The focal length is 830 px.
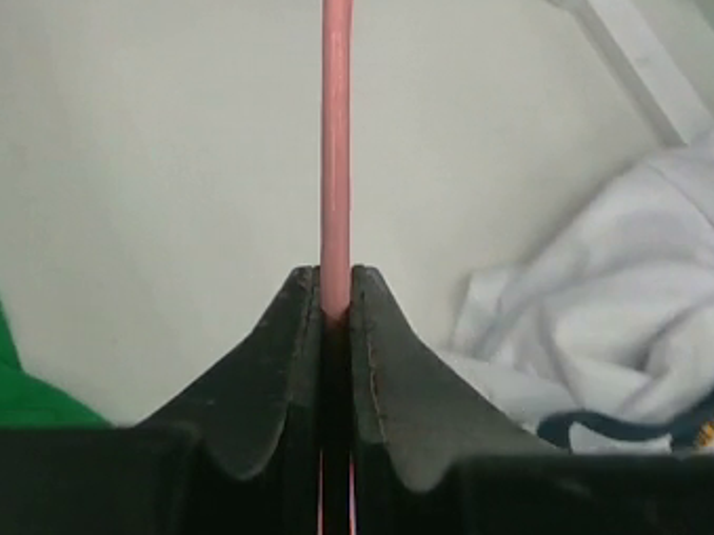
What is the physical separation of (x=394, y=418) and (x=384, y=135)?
1.607ft

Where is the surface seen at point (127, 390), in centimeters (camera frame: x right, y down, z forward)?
(-14.0, 7.4, 50.7)

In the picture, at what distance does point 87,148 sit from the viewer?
549 mm

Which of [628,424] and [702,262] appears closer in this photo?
[628,424]

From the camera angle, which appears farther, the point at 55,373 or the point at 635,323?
the point at 55,373

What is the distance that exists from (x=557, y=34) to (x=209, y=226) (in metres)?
0.285

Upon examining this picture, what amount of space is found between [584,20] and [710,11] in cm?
9.8

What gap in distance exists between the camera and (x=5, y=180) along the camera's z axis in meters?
0.541

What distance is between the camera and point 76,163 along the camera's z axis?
1.792 feet

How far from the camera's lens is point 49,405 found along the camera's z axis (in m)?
0.491

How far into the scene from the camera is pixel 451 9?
0.589 meters

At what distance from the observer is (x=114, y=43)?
1.875 feet

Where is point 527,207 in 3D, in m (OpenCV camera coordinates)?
(0.113, -0.041, 0.550)

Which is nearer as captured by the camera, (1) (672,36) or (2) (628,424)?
(2) (628,424)

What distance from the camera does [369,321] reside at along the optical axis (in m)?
0.112

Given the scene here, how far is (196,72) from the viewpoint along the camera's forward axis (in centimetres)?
56.7

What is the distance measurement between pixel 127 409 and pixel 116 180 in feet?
0.495
